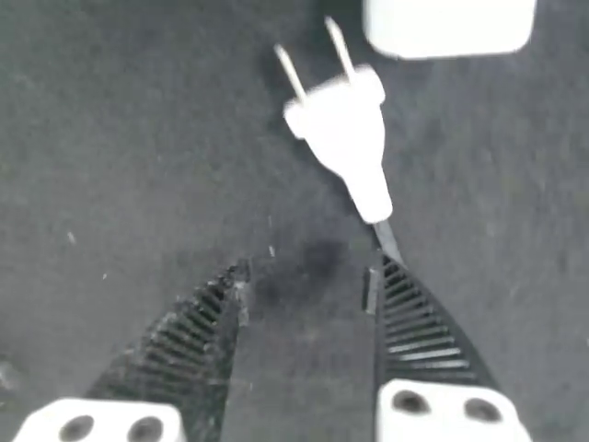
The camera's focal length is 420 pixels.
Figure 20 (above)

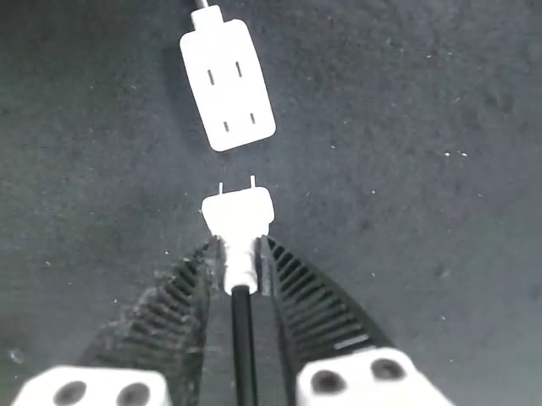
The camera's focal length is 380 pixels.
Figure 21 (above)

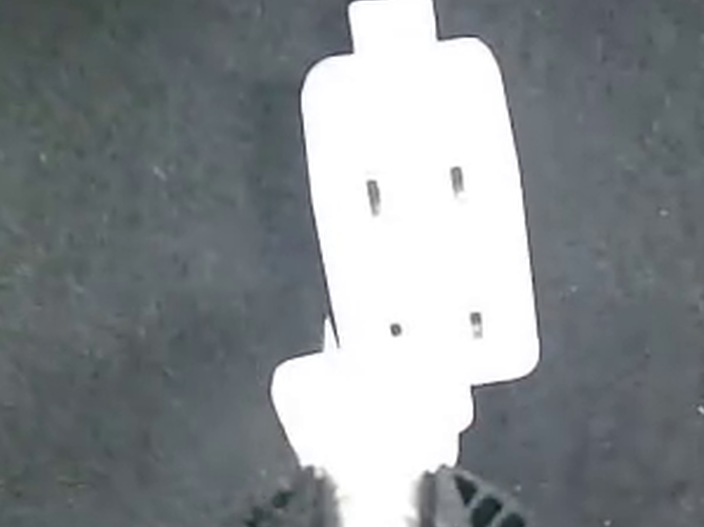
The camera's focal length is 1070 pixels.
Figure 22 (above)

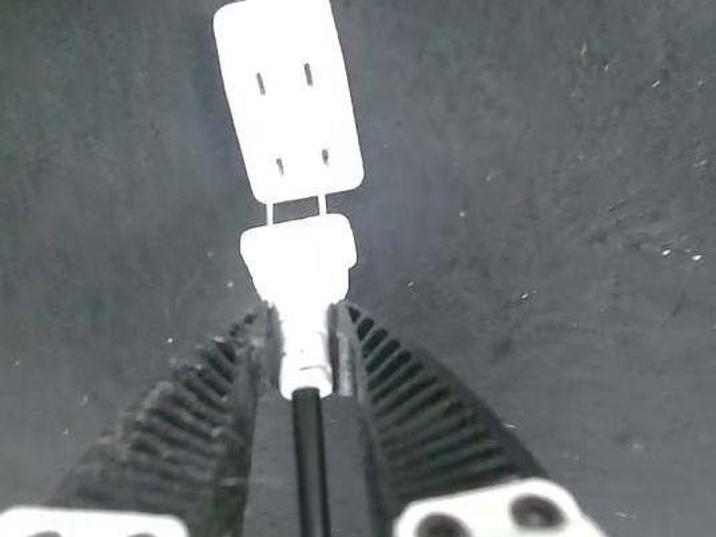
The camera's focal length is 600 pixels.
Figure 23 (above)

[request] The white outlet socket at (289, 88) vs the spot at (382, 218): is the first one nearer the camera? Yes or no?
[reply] Yes.
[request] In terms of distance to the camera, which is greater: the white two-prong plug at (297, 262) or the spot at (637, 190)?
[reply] The spot at (637, 190).
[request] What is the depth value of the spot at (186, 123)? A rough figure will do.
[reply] 0.17 m.
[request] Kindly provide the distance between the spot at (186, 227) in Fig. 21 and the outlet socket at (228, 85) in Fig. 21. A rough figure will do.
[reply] 0.08 m.
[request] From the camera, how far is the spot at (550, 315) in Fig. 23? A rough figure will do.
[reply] 0.20 m.
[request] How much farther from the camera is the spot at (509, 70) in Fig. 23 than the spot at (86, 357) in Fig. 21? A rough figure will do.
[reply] 0.08 m.
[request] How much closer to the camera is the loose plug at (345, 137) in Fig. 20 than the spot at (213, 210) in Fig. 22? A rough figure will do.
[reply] 0.07 m.
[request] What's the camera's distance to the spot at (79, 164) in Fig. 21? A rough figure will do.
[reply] 0.18 m.
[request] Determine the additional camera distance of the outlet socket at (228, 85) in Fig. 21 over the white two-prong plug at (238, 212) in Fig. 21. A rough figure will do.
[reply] 0.03 m.
